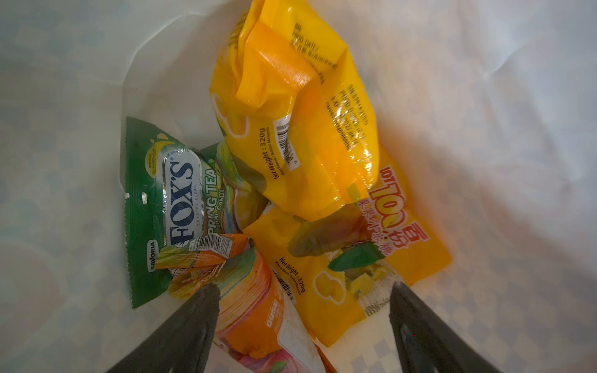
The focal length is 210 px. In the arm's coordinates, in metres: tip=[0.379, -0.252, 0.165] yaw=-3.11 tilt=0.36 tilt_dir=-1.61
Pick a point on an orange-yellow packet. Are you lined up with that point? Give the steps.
Orange-yellow packet: pixel (293, 109)
Going straight down, the gripper lands at: (298, 227)
Error right in the picture ≈ -0.003 m
Error up in the picture ≈ 0.088 m
Picture right, in the arm's axes = (cos(yaw), sin(yaw)) = (cos(-3.11), sin(-3.11)) = (-1.000, -0.032)
Picture up, in the arm's axes = (-sin(yaw), cos(yaw)) = (0.032, -1.000)
Move = error right × picture right + error up × picture up = -0.003 × (-1.000, -0.032) + 0.088 × (0.032, -1.000) = (0.006, -0.088) m
Goal = tip + move = (0.379, -0.252) + (0.006, -0.088) = (0.385, -0.340) m
Length of the move = √(0.006² + (-0.088)²) = 0.088 m
Lined up (within 0.02 m)? 0.088 ≥ 0.02, so no
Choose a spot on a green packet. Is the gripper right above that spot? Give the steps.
Green packet: pixel (189, 197)
Going straight down, the gripper lands at: (298, 227)
Error right in the picture ≈ -0.102 m
Error up in the picture ≈ 0.023 m
Picture right, in the arm's axes = (cos(yaw), sin(yaw)) = (cos(-3.11), sin(-3.11)) = (-1.000, -0.032)
Picture up, in the arm's axes = (-sin(yaw), cos(yaw)) = (0.032, -1.000)
Move = error right × picture right + error up × picture up = -0.102 × (-1.000, -0.032) + 0.023 × (0.032, -1.000) = (0.103, -0.020) m
Goal = tip + move = (0.379, -0.252) + (0.103, -0.020) = (0.482, -0.272) m
Length of the move = √(0.103² + (-0.020)²) = 0.105 m
Lined up (within 0.02 m)? 0.105 ≥ 0.02, so no
